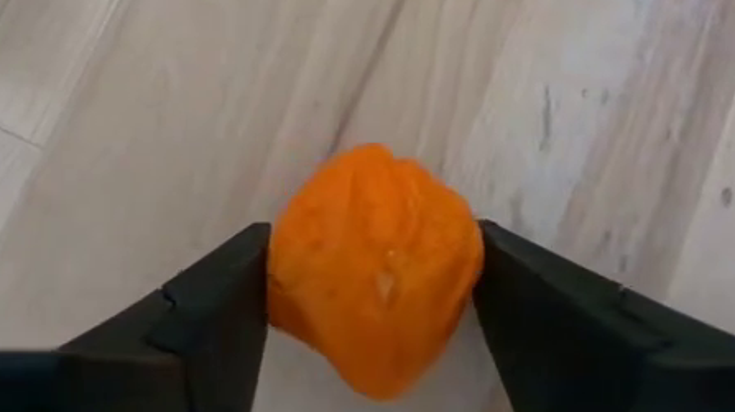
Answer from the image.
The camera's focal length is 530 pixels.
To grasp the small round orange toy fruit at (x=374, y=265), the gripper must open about 3.4 cm.
